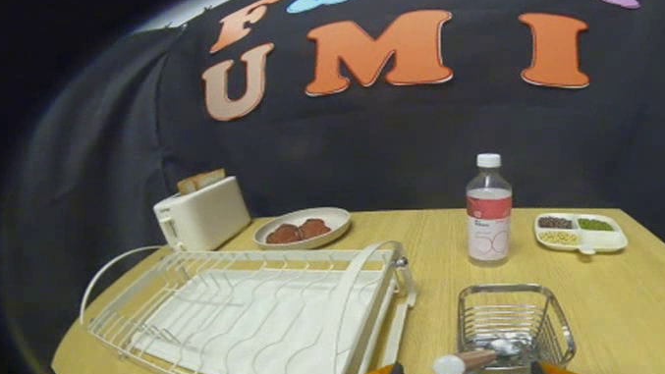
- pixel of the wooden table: <664, 326>
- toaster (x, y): <203, 212>
